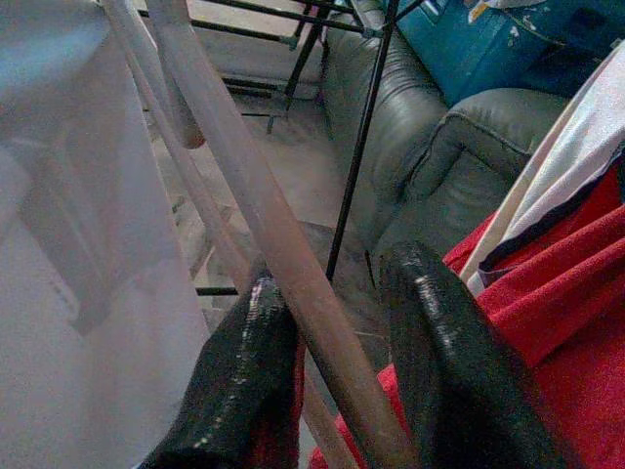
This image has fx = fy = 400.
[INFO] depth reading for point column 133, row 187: 27.4 cm
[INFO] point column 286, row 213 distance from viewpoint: 7.4 cm
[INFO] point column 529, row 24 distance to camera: 60.3 cm
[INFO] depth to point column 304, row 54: 115.8 cm
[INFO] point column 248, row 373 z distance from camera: 6.0 cm
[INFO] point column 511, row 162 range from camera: 56.4 cm
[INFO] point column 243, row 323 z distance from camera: 6.6 cm
